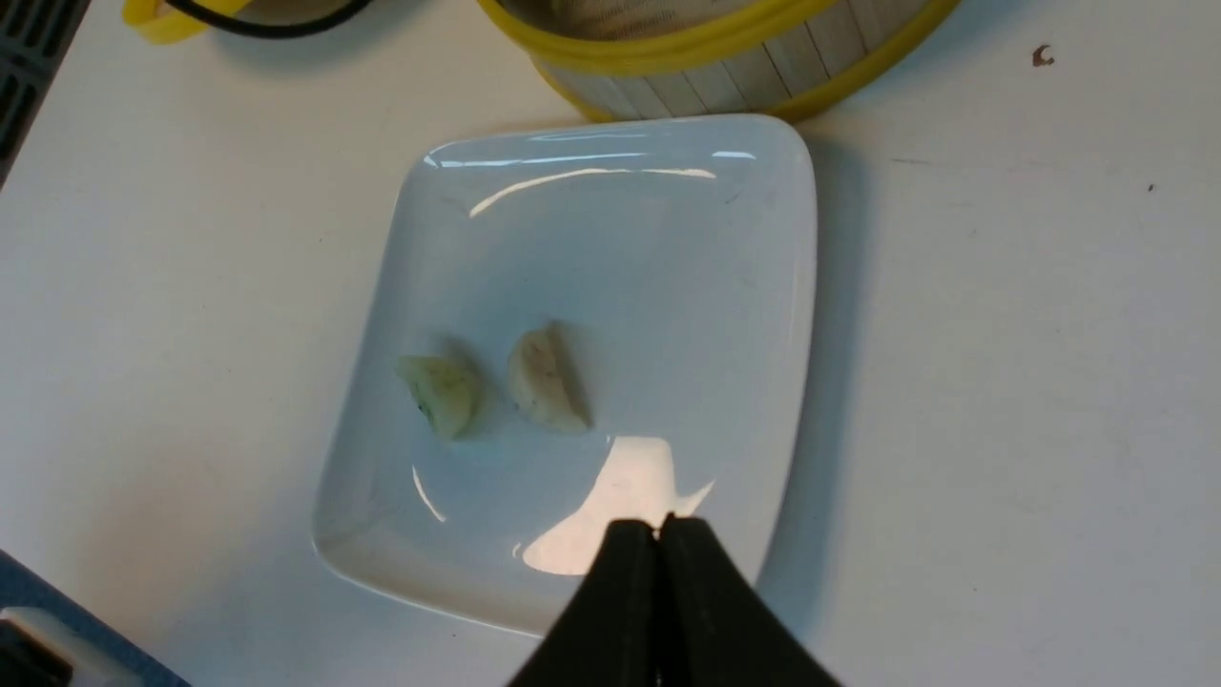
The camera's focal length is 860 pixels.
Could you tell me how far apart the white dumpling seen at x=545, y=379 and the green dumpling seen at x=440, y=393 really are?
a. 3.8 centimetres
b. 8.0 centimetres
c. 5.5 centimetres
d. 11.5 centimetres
c.
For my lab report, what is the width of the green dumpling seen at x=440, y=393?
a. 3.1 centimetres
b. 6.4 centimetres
a.
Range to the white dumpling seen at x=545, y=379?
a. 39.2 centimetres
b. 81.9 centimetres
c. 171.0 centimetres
a.
